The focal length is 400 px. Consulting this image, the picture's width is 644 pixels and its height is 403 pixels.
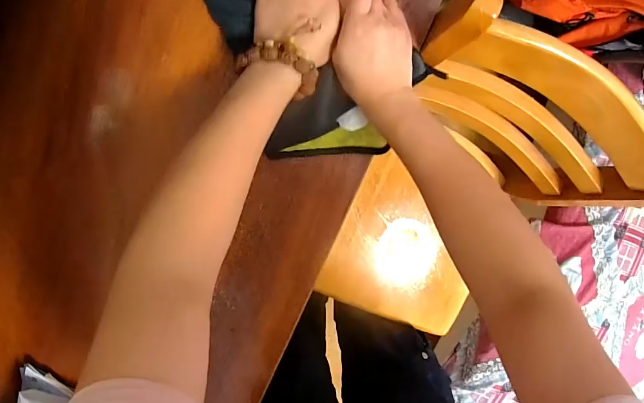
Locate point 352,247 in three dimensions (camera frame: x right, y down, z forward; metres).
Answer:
(0.061, 0.092, 0.794)

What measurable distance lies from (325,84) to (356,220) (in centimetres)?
42.3

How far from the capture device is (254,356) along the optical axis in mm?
476

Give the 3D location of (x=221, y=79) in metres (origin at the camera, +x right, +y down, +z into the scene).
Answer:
(-0.104, -0.131, 0.397)

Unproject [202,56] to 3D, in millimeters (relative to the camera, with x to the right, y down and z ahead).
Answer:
(-126, -157, 391)

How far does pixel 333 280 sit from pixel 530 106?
0.501 m

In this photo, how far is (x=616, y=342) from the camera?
0.819 metres

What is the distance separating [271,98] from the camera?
1.097 ft

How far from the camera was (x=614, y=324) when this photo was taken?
80.5cm

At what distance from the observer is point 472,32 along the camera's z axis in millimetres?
326

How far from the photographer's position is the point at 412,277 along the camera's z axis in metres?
0.816

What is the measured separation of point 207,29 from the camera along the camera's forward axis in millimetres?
383

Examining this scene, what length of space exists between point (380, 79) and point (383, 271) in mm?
522

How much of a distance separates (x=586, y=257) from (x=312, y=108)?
0.774 m

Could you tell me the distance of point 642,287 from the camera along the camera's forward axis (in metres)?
0.786

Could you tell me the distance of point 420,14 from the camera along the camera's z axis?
39.6 centimetres
